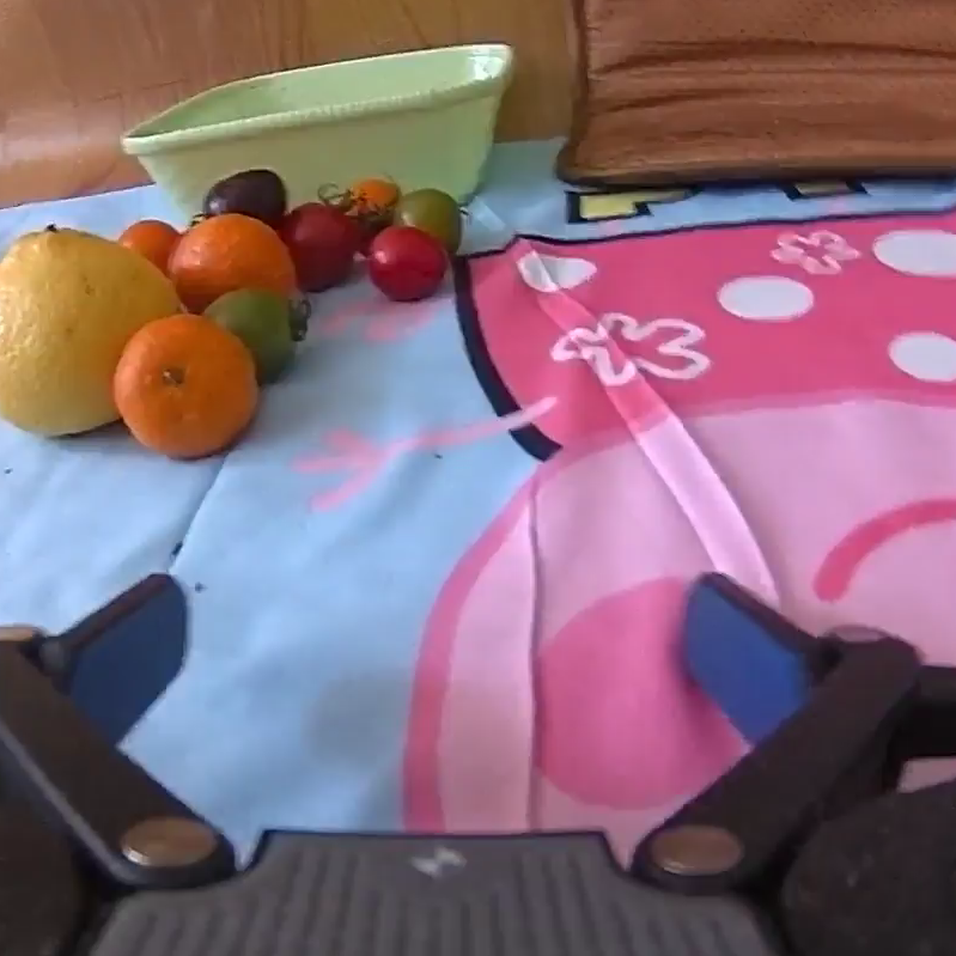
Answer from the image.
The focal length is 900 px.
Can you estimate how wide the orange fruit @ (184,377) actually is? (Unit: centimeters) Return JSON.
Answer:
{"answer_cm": 3.8}
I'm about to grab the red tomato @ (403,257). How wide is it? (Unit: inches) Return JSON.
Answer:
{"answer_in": 1.0}
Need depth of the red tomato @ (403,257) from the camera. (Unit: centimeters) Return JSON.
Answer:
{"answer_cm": 28.8}
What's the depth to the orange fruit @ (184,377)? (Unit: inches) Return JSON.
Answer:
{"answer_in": 8.7}
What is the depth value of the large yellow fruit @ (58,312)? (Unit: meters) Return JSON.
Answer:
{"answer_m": 0.227}
